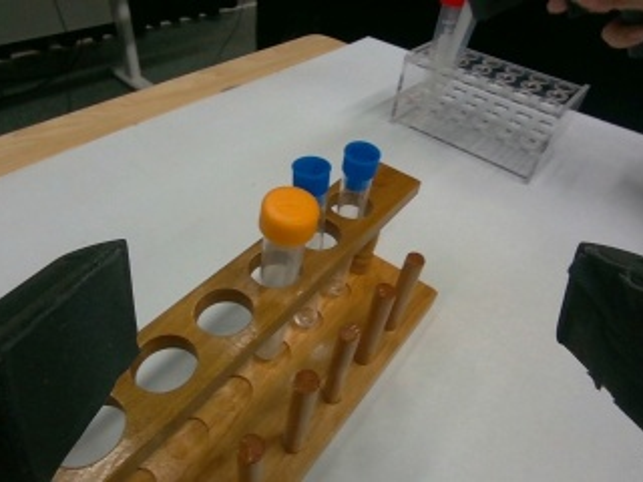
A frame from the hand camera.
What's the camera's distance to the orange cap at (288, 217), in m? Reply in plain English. The estimated depth of the orange cap at (288, 217) from the camera is 0.152 m.
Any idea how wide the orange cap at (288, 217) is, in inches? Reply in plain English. In reality, the orange cap at (288, 217) is 0.8 in wide.
